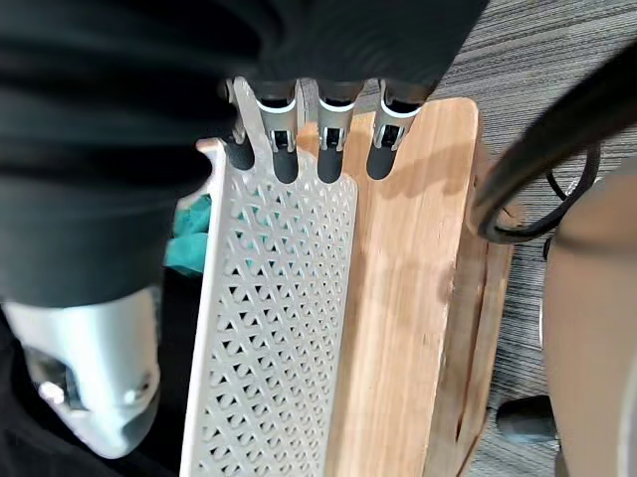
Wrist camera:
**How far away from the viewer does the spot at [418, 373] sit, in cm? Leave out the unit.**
24.9

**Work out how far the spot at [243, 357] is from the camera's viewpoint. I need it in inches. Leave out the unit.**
7.2

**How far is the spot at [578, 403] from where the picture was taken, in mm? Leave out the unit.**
126

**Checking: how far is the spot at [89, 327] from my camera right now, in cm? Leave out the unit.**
6.9

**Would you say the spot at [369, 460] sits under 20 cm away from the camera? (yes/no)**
no

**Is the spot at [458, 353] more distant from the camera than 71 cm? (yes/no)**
no

